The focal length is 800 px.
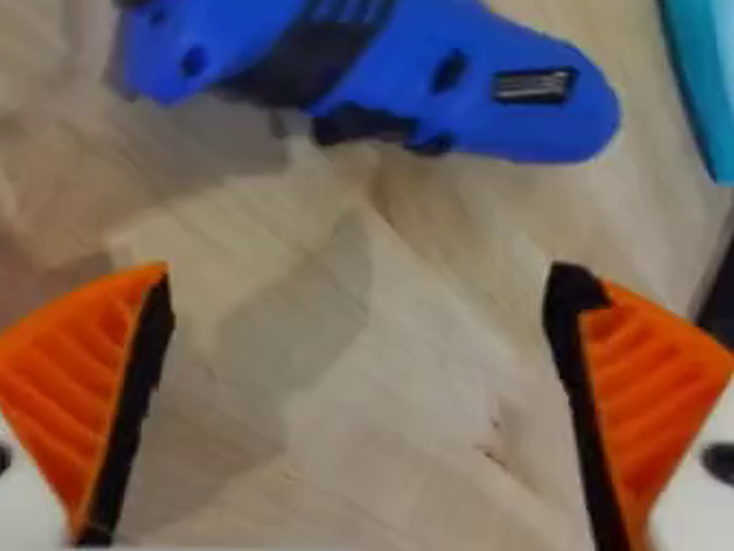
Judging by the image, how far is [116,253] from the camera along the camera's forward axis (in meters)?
0.208

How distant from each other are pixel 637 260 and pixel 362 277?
21.7cm

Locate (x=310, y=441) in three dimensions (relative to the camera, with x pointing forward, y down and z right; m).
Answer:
(0.281, 0.058, -0.020)

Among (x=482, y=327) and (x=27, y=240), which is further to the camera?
(x=482, y=327)

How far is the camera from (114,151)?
20.0 centimetres

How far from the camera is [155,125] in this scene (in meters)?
0.207

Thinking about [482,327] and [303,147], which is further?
[482,327]

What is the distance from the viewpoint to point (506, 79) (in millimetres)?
247

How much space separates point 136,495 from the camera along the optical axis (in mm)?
232

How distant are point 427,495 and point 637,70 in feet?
0.743

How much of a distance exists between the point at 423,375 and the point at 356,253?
2.80 inches

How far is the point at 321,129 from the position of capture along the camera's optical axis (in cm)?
23.9

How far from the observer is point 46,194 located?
190 mm

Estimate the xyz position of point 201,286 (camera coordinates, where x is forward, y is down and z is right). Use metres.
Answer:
(0.231, 0.003, -0.048)

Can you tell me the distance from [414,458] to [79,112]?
0.658ft

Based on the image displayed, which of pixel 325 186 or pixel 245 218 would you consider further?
pixel 325 186

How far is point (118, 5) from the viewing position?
0.609ft
